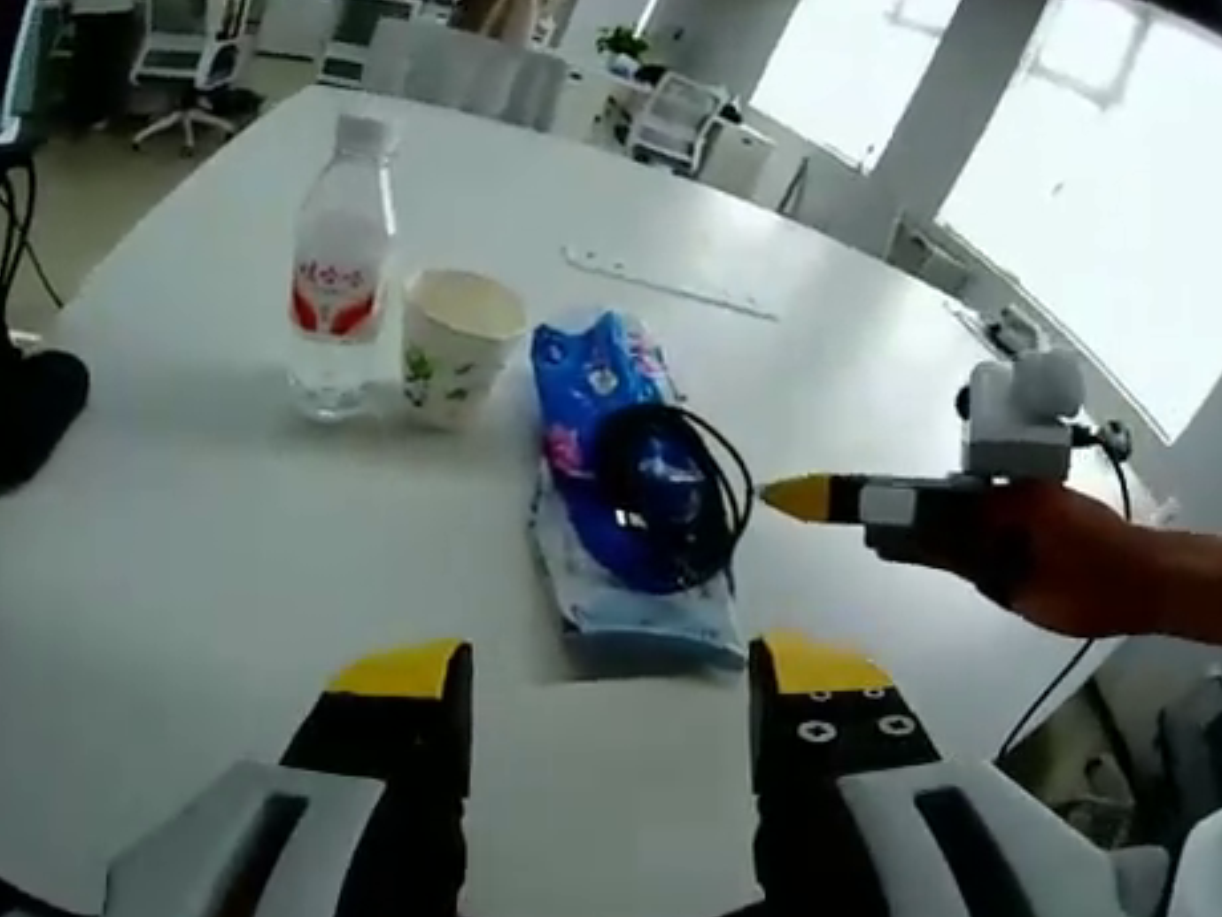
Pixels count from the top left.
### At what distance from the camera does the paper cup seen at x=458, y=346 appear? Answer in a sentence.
From where the picture was taken, the paper cup seen at x=458, y=346 is about 29 centimetres away.

